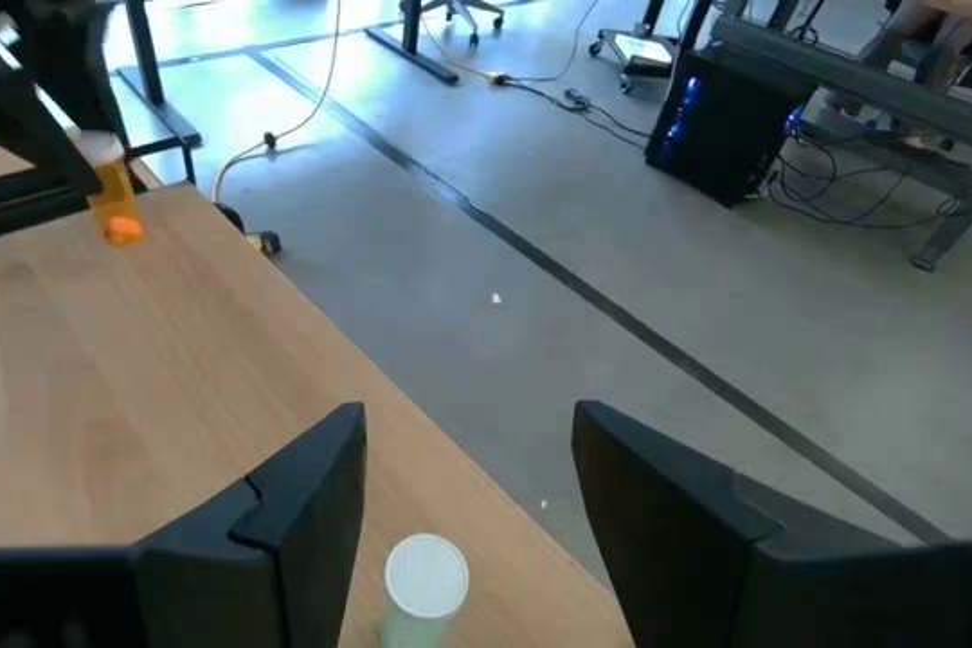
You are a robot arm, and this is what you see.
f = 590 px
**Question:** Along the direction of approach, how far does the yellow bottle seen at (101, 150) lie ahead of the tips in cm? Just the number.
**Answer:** 24.3

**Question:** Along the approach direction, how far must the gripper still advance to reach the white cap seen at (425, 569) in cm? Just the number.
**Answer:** 4.6

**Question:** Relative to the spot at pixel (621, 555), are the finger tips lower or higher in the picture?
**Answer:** higher

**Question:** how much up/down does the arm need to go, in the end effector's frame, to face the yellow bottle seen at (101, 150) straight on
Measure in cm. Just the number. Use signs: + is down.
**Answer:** -3.3

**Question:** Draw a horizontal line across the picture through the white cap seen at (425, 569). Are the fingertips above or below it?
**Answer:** above

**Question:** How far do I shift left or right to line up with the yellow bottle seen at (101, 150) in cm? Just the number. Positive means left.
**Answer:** +19.3

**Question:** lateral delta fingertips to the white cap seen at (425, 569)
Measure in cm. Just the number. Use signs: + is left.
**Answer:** +1.0

